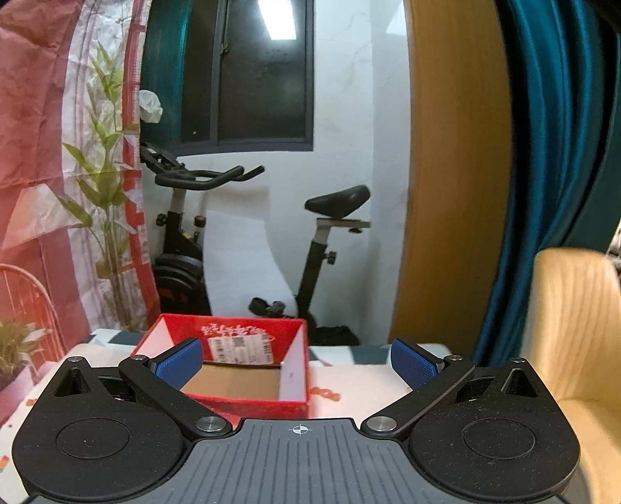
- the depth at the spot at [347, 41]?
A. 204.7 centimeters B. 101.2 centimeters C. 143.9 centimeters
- B
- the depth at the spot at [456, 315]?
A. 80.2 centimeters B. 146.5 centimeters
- A
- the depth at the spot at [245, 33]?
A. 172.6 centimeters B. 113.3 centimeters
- B
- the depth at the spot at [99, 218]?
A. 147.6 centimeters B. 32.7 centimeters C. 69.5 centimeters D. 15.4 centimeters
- C
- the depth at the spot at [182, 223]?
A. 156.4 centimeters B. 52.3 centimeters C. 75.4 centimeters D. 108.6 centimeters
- D
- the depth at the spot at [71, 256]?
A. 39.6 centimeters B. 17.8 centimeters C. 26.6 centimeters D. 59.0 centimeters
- D
